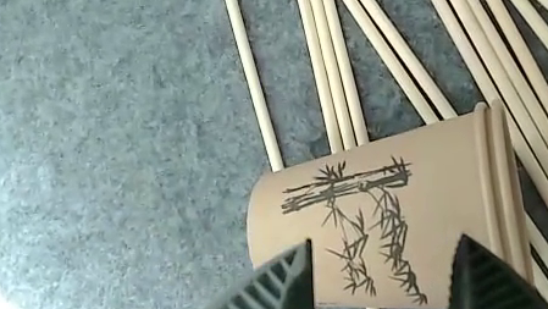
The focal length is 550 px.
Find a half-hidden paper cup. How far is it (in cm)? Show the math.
Location: (386, 208)
Edges: (364, 146), (417, 308)
Size in pixels = √((417 - 364)² + (308 - 146)²) = 170 px
Physical size ≈ 5.8 cm
Depth = focal length × physical size / size in pixels = 550 × 5.8 / 170 = 18.8 cm
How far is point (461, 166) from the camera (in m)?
0.165
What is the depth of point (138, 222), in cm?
26.8
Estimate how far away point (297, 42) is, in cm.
26.0
